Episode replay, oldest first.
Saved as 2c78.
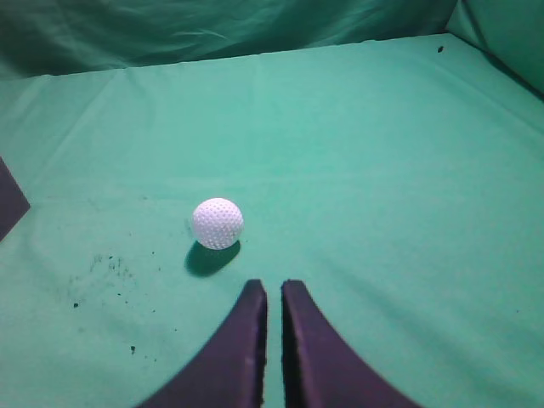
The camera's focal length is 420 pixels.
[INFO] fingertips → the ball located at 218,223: 0.190 m.
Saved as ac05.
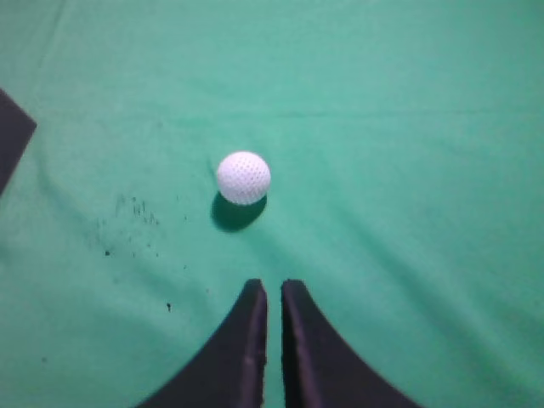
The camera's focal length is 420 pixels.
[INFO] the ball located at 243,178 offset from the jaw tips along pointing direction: 0.168 m.
